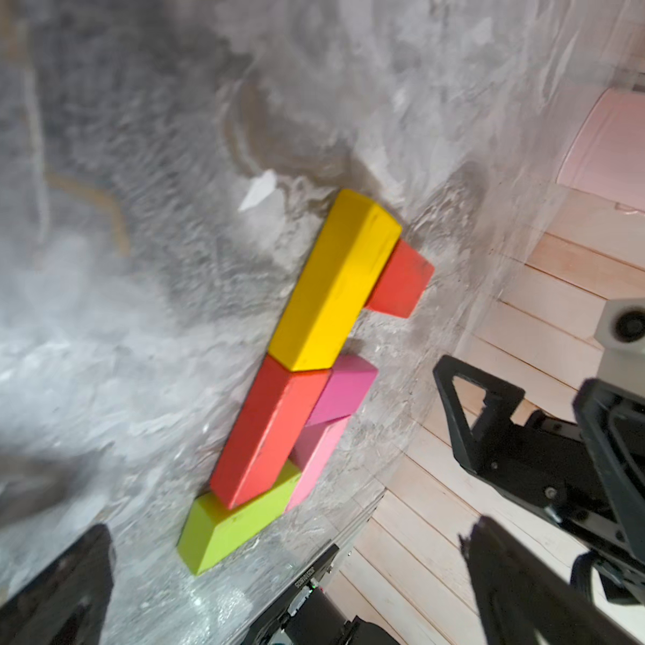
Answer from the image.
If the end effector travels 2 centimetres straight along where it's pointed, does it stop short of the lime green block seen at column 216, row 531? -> Yes
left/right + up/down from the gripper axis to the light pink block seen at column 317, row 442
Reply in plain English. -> The sideways and vertical offset from the gripper's axis to the light pink block seen at column 317, row 442 is 1.3 centimetres right and 4.4 centimetres down.
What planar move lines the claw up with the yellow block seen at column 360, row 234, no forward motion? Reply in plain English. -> The end effector points straight at the yellow block seen at column 360, row 234 after shifting 2.2 centimetres right and 6.2 centimetres up.
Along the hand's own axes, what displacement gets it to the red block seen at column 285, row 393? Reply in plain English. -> The gripper-frame move from the fingertips to the red block seen at column 285, row 393 is 0.2 centimetres left, 1.0 centimetres up and 4.4 centimetres forward.
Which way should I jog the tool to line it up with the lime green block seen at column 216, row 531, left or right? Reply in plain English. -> With the gripper as reference, the lime green block seen at column 216, row 531 sits to the left.
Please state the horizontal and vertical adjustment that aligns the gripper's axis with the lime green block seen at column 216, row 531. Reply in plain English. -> The in-plane displacement from the gripper axis to the lime green block seen at column 216, row 531 amounts to 3.0 centimetres left and 4.5 centimetres down.
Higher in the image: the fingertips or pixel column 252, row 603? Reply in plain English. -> In the image, the fingertips appear higher than pixel column 252, row 603.
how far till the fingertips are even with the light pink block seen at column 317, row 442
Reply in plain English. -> To be level with the light pink block seen at column 317, row 442, the gripper must still advance 7.9 centimetres.
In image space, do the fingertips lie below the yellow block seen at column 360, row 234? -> Yes.
